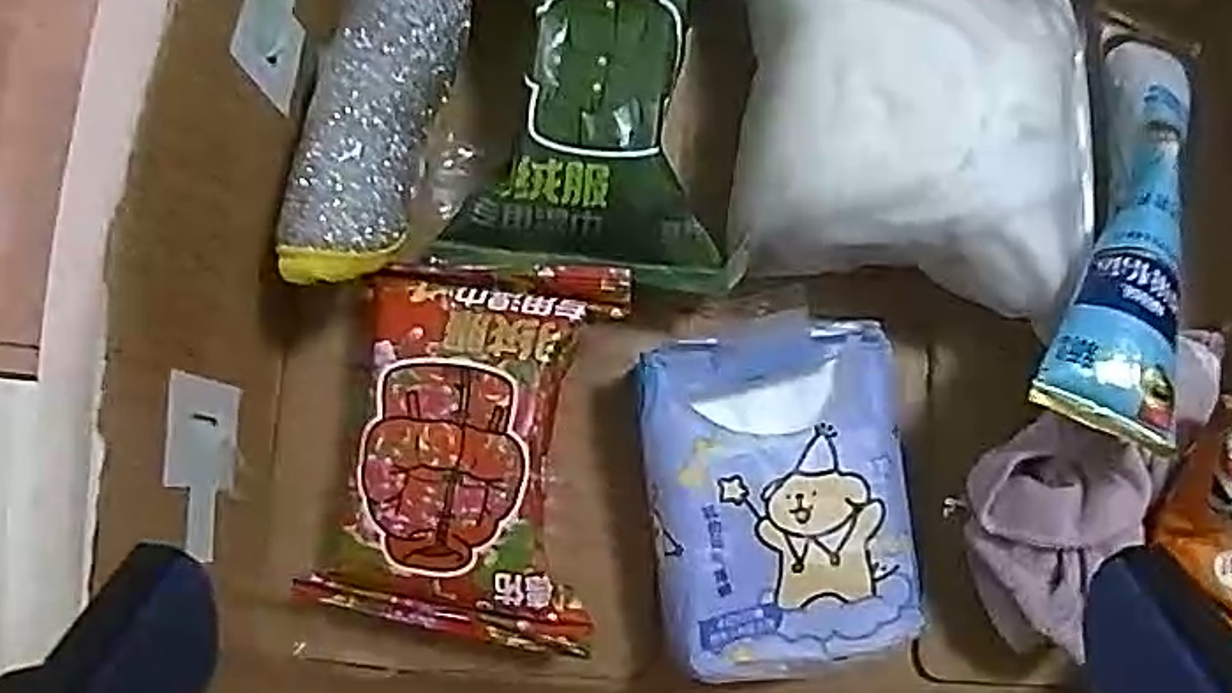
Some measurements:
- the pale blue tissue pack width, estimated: 2.8 inches
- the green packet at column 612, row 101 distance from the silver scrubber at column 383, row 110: 2.5 inches
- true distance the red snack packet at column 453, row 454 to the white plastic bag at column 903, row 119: 5.9 inches
